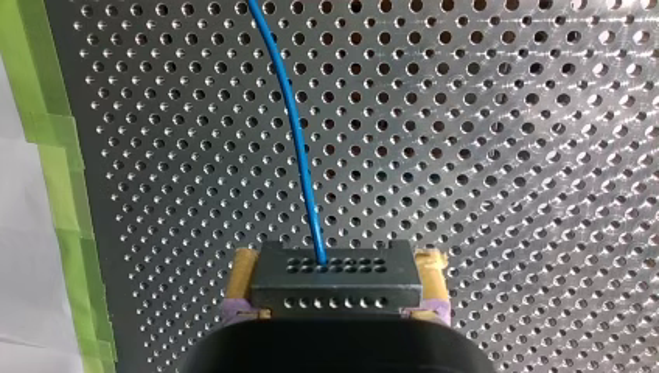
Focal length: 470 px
Find the depth of pixel x=238, y=17. Measure in centimeters.
Answer: Roughly 33.0 cm.
How far is pixel x=600, y=257 from where the picture was taken? Measure in centimeters.
Answer: Roughly 35.4 cm.
What's the distance between pixel x=272, y=22 and pixel x=168, y=238? Measure in centimeters.
Answer: Roughly 20.8 cm.
In terms of distance from the camera, does pixel x=272, y=22 exceed pixel x=59, y=230? True or false?
Answer: False.
Calculate the distance from pixel x=238, y=17 to pixel x=59, y=230. Measure in centimeters.
Answer: Roughly 26.5 cm.
How far do you reckon pixel x=8, y=327 is from pixel x=600, y=257? Measure in centimeters.
Answer: Roughly 58.4 cm.
In terms of distance from the camera, by what margin does pixel x=168, y=238 exceed pixel x=108, y=22? Measure in centimeters.
Answer: Roughly 6.7 cm.
